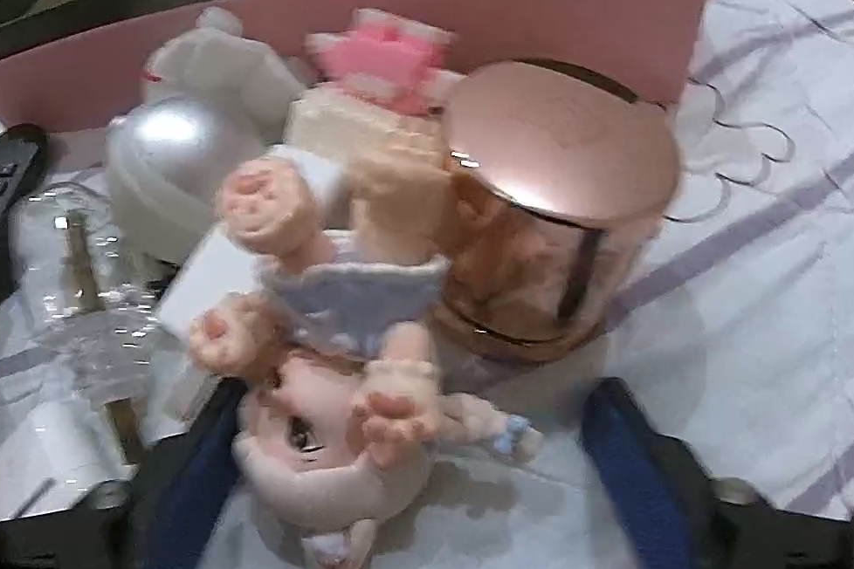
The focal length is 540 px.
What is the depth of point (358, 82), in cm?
12.3
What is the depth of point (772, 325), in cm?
11.3
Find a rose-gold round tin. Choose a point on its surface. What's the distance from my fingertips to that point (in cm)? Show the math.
Where the fingertips would meet: at (421, 396), depth ≈ 12.9 cm
Rose-gold round tin: at (565, 167), depth ≈ 8.9 cm
Forward = object depth - fingertip depth = 8.9 - 12.9 = -4.0 cm
Right of the fingertips ≈ 2.4 cm
Down from the fingertips ≈ -5.0 cm
Distance = √(forward² + right² + down²) = √((-4.0)² + 2.4² + (-5.0)²) = 6.8 cm
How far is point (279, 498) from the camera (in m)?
0.088
